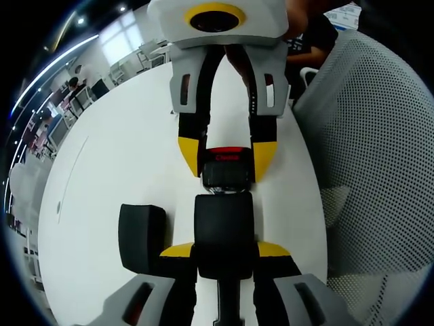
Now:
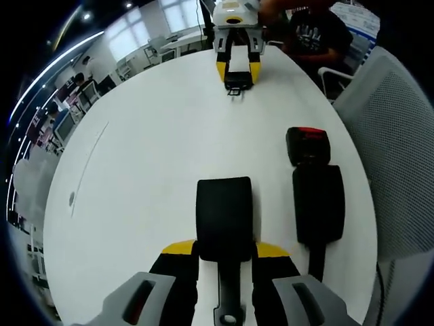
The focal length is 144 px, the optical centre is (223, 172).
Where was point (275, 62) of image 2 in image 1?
hidden
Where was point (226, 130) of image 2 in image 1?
[161, 148]
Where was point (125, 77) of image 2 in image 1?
[118, 82]
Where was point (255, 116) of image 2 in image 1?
hidden
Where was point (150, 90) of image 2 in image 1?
[122, 104]
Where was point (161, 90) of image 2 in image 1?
[129, 105]
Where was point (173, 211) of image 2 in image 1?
[115, 221]
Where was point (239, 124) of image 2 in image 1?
[173, 141]
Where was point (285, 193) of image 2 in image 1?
hidden
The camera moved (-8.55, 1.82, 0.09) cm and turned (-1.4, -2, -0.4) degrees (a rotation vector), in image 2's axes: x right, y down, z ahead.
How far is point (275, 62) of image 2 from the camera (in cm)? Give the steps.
Same point in image 1: hidden, so can't triangulate
Estimated depth ≈ 29.0 cm
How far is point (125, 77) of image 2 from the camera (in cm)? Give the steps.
Same point in image 1: (118, 82)
Lens distortion: too large to triangulate
Estimated depth ≈ 254.7 cm
